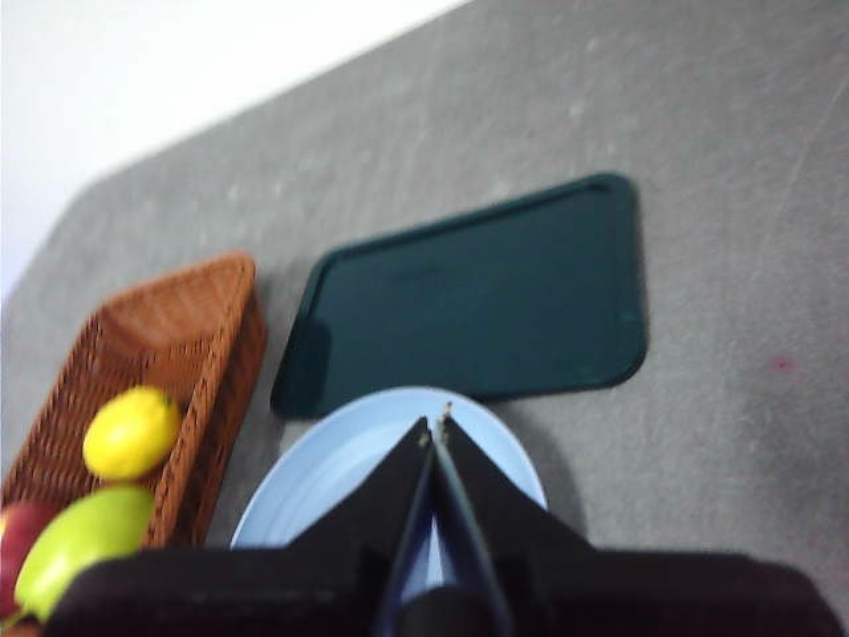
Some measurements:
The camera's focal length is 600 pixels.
Query: To come in line with the gripper, should the plate @ <346, 465> be moved right or left in this photo?
Result: Right.
Query: Where the black tray @ <464, 299> currently is, that's where the plate @ <346, 465> should go; what's the move in the camera's left/right, up/down and forward/back directions?
Result: 75 mm right, then 105 mm up, then 31 mm forward.
